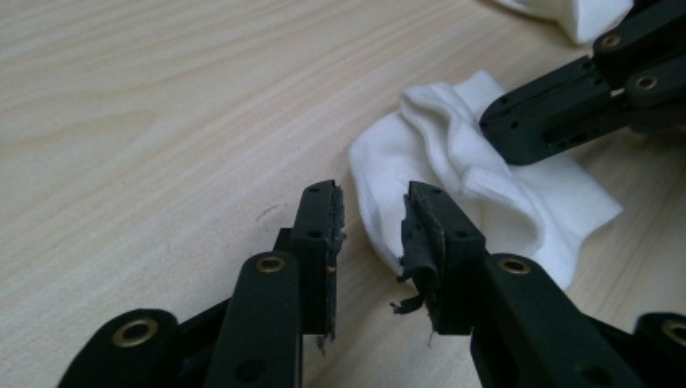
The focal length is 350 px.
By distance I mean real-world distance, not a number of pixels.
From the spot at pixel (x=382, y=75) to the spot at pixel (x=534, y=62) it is 3.6in.
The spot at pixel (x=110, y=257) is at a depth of 4.1in.
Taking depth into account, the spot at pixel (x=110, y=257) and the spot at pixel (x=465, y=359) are 4.4in apart.
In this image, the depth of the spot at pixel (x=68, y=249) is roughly 4.1in.
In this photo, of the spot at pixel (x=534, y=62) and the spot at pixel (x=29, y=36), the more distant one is the spot at pixel (x=534, y=62).
